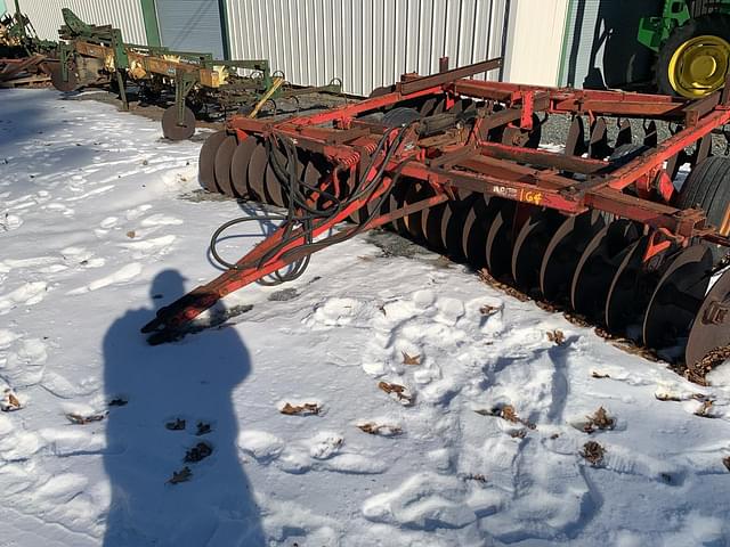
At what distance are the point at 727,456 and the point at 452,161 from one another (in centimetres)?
227

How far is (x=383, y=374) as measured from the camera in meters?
3.01

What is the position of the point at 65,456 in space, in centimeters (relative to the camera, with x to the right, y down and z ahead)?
(-126, 77, 250)

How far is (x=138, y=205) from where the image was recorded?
5.52m

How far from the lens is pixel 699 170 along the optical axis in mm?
3832

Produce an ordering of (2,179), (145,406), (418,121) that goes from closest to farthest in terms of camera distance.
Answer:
(145,406) < (418,121) < (2,179)

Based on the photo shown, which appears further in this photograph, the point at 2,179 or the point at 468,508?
the point at 2,179

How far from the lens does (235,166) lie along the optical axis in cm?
532

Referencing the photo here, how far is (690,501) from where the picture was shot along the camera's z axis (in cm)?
217

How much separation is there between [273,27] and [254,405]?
1011cm

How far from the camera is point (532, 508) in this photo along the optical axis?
86.7 inches

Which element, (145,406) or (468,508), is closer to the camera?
(468,508)

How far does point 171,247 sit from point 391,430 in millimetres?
2676

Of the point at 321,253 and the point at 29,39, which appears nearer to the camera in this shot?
the point at 321,253

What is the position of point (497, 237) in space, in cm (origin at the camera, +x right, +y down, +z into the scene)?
(87, -24, 389)

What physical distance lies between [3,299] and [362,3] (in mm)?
7707

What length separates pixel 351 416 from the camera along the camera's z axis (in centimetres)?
270

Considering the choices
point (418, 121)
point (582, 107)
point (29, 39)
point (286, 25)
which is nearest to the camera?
point (418, 121)

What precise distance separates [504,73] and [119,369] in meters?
6.98

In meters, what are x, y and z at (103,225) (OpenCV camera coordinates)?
(-2.23, -0.41, 5.05)

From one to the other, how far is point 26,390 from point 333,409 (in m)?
1.56

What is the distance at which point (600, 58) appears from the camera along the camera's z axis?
1019 centimetres

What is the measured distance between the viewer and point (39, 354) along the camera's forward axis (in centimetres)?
326
